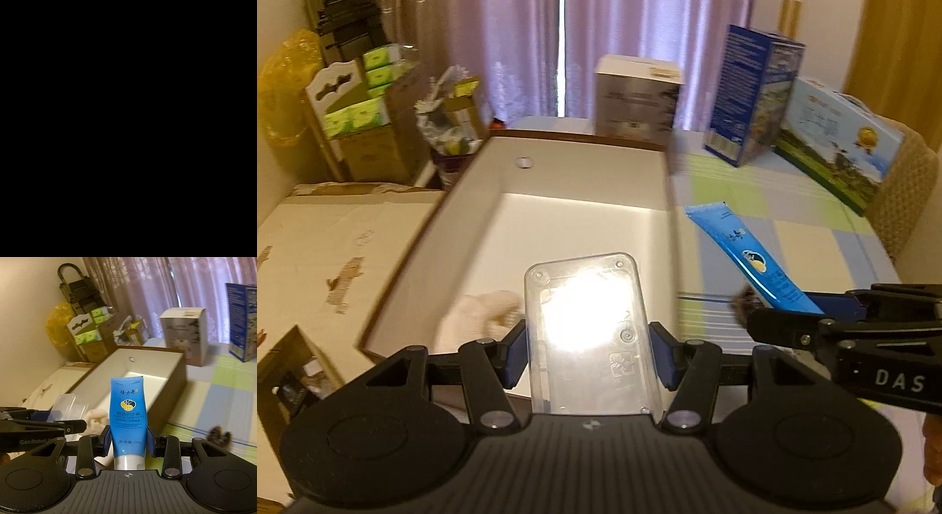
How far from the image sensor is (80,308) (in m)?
1.523

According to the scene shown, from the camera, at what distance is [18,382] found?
1.252m

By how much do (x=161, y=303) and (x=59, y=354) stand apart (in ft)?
4.162

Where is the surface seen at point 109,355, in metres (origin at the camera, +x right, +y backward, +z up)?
(-0.062, -0.483, 0.099)

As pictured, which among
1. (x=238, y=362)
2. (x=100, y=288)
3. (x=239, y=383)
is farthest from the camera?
(x=100, y=288)

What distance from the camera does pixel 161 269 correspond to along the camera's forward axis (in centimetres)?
106.8

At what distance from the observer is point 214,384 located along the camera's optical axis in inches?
15.37

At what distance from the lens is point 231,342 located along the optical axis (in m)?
0.436

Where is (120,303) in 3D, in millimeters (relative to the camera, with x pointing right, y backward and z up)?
(-95, -1617, 1015)

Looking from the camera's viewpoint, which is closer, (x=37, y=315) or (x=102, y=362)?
(x=102, y=362)

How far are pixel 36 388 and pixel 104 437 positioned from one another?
1680mm

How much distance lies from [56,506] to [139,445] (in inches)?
3.64

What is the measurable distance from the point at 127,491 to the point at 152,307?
5.578ft

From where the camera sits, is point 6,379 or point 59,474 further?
point 6,379

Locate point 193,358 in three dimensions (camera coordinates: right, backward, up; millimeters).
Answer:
(221, -462, 93)

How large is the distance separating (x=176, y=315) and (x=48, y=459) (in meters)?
0.474

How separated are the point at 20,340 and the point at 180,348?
1499 mm

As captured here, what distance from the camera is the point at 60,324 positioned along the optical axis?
1269 mm

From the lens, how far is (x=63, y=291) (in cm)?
133.6

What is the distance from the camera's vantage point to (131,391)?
0.159 metres

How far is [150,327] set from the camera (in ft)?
5.452

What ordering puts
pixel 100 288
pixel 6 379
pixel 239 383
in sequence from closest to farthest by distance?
pixel 239 383 < pixel 6 379 < pixel 100 288

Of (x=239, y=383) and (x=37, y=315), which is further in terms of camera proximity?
(x=37, y=315)
